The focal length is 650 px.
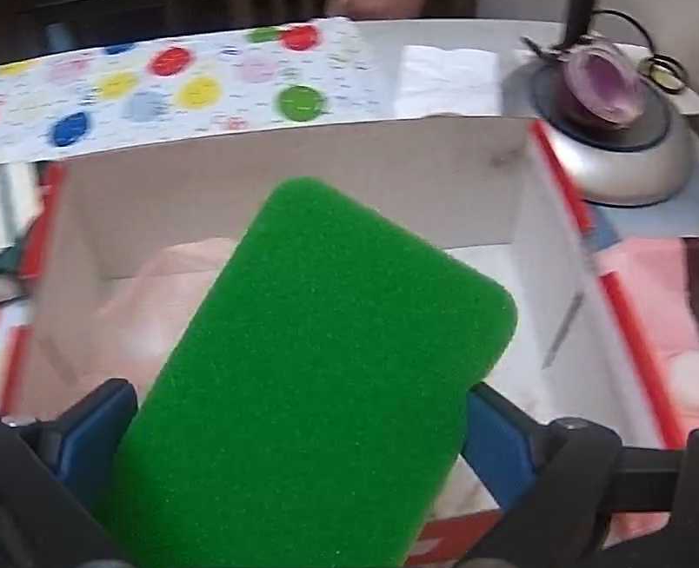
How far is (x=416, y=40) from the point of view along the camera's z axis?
578mm

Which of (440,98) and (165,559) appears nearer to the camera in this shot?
(165,559)

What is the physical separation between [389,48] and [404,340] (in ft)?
1.59

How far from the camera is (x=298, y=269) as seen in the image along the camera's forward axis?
0.14 m

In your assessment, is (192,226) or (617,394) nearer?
(617,394)

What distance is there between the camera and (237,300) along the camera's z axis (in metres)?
0.14

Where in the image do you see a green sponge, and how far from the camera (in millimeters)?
[314,386], 135 millimeters

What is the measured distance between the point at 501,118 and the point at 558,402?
0.522ft

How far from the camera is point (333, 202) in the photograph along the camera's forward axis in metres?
0.15

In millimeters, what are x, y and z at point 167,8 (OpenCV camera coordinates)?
(-420, -643, 1376)

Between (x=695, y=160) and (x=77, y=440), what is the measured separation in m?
0.52

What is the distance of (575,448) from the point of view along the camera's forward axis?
0.10 metres

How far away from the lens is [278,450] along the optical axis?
5.11 inches

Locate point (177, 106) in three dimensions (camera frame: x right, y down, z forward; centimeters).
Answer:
(-14.4, -14.9, 51.8)

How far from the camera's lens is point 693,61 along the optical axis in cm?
54.6

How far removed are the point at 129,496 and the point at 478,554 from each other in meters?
0.08

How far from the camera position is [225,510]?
12.5 centimetres

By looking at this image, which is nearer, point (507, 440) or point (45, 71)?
point (507, 440)
